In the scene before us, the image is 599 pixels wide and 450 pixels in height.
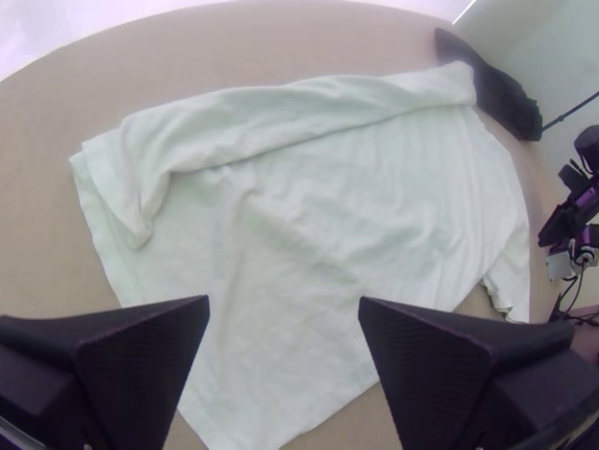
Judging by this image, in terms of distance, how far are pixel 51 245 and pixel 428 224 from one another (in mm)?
414

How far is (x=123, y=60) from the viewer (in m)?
0.266

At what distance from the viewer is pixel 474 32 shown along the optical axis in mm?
813

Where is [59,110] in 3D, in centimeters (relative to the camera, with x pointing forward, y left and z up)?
(22.4, 27.4, 13.5)

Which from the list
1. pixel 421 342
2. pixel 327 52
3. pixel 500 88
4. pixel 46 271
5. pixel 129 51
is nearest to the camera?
pixel 421 342

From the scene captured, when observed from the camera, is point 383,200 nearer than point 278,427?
No

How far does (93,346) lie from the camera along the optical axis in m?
0.043

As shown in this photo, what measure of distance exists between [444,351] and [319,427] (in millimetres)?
237

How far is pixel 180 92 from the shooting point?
10.90 inches

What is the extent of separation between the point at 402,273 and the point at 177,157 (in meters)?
0.262

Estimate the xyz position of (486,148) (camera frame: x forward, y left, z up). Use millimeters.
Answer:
(438, -348, 142)

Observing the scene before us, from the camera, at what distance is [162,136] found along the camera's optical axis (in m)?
0.244

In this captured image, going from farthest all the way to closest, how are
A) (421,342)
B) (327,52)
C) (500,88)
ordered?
1. (500,88)
2. (327,52)
3. (421,342)

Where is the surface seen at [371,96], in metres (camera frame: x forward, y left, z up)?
(0.340, -0.095, 0.167)

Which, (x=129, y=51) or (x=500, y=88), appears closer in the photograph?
(x=129, y=51)

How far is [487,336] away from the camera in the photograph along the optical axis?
0.048 m

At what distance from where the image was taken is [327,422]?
9.01 inches

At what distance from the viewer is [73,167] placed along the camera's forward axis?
0.218 m

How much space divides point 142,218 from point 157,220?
14mm

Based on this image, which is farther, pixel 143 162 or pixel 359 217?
pixel 359 217

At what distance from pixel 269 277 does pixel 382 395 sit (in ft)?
0.570

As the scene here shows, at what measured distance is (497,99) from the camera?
0.485 meters

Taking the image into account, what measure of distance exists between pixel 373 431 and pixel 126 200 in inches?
13.20
